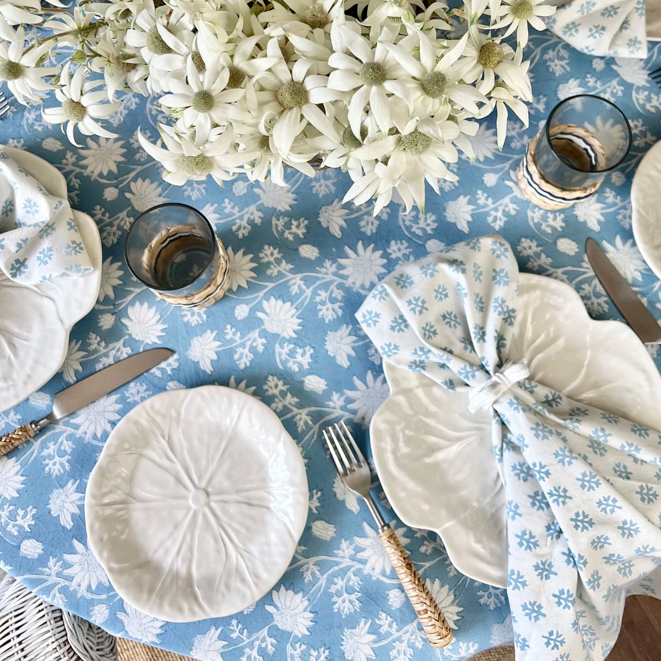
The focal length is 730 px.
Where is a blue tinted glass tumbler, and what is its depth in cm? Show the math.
Location: (574, 151)
Edge pixels: (530, 200), (615, 105)
Apparent size = sqrt((615 - 530)^2 + (200 - 105)^2) = 127 px
Actual size ≈ 11.3 cm
Distance = focal length * actual size / apparent size = 730 * 11.3 / 127 = 65.0 cm
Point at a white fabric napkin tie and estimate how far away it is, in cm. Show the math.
Location: (496, 386)
Edge pixels: (468, 407), (525, 364)
Apparent size = sqrt((525 - 468)^2 + (407 - 364)^2) = 71 px
Actual size ≈ 5.9 cm
Distance = focal length * actual size / apparent size = 730 * 5.9 / 71 = 60.7 cm
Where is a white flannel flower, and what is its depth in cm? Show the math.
Location: (290, 100)
Edge pixels: (271, 39), (298, 135)
Apparent size = sqrt((298 - 271)^2 + (135 - 39)^2) = 100 px
Actual size ≈ 6.4 cm
Distance = focal length * actual size / apparent size = 730 * 6.4 / 100 = 46.7 cm
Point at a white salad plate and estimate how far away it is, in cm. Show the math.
Location: (195, 504)
Edge pixels: (152, 615), (239, 393)
Apparent size = sqrt((239 - 152)^2 + (615 - 393)^2) = 238 px
Actual size ≈ 20.4 cm
Distance = focal length * actual size / apparent size = 730 * 20.4 / 238 = 62.6 cm
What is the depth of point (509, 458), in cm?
60.7
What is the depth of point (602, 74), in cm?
71.0
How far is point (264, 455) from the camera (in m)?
0.638
